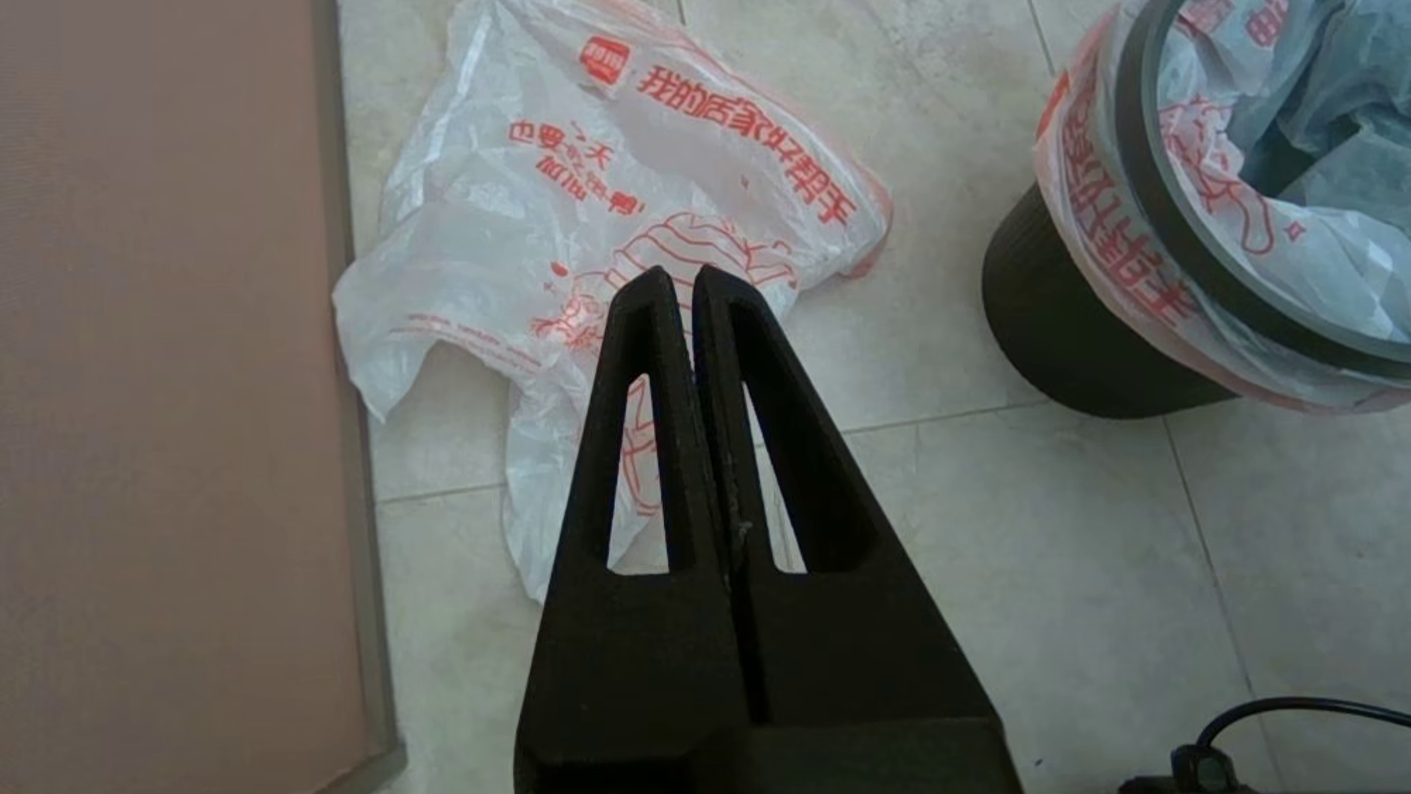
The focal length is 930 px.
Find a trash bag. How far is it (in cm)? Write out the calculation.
Position in the image: (599, 162)
Edge pixels: (379, 418), (725, 66)
Apparent size = sqrt((725 - 379)**2 + (418 - 66)**2) = 494 px
Real size ~ 38.1 cm
Depth = focal length * real size / apparent size = 930 * 38.1 / 494 = 71.7 cm
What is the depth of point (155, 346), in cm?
44.4
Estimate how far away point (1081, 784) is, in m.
0.643
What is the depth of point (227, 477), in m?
0.497
